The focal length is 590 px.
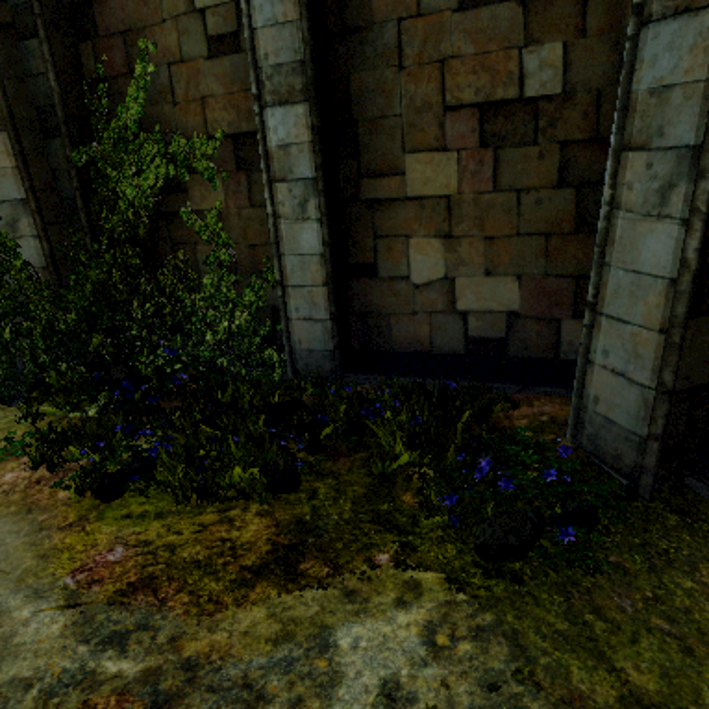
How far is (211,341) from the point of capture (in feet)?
25.7

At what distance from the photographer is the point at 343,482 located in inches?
193

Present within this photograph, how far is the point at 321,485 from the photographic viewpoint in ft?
16.0

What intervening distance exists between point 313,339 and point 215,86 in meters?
3.26

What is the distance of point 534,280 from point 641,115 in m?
2.30

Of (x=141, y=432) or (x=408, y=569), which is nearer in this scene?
(x=408, y=569)

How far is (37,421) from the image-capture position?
21.0 ft

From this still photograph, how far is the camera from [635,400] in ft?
14.1

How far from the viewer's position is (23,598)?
401 cm

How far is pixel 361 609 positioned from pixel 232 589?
900 mm

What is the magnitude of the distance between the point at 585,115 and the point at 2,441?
687 centimetres

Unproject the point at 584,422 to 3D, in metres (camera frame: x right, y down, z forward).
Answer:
(1.95, 0.59, 4.89)

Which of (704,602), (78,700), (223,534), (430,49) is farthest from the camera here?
(430,49)

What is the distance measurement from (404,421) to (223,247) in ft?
12.5

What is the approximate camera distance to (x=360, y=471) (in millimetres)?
5040

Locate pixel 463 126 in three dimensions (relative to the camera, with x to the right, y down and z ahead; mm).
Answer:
(1141, -2323, 6185)

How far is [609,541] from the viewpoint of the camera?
3865 mm

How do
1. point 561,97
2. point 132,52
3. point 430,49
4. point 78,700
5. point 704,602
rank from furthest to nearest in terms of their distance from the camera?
point 132,52 → point 430,49 → point 561,97 → point 704,602 → point 78,700

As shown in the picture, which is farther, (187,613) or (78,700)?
(187,613)

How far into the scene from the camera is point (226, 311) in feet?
25.0

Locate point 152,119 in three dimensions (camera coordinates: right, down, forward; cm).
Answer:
(-256, -298, 793)

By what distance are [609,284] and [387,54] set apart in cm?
357

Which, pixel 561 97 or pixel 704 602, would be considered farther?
pixel 561 97
